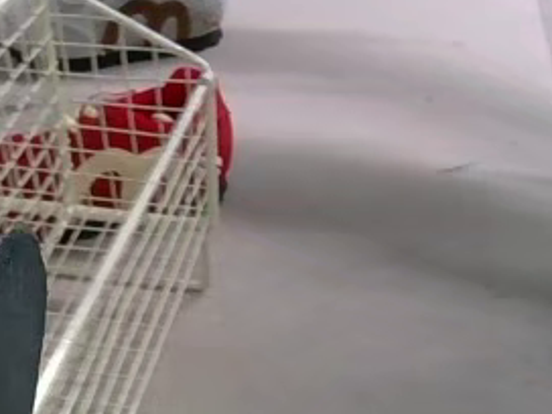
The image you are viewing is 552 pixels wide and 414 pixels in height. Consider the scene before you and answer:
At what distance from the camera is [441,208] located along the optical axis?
0.425m

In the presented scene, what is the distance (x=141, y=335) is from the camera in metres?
0.353

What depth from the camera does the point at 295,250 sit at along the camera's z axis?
0.399 meters

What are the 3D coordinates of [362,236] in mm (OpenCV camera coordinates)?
(43, 14, 407)

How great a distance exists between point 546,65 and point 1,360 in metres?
0.527

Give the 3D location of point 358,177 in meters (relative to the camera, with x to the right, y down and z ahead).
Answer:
(0.045, -0.017, 0.448)

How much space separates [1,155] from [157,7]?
7.32 inches

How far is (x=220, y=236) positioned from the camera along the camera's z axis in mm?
408

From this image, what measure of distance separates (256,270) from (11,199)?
12.3cm

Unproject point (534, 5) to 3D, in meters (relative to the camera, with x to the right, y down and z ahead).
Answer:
(0.199, -0.157, 0.629)

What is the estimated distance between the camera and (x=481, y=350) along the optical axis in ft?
1.140

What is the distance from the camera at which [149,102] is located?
1.169ft

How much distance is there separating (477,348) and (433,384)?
0.098ft

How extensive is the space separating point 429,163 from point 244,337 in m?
0.168

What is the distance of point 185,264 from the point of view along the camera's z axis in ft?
1.256

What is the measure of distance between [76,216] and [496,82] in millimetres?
294

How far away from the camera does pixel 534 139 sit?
47.9 centimetres

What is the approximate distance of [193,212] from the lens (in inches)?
14.43
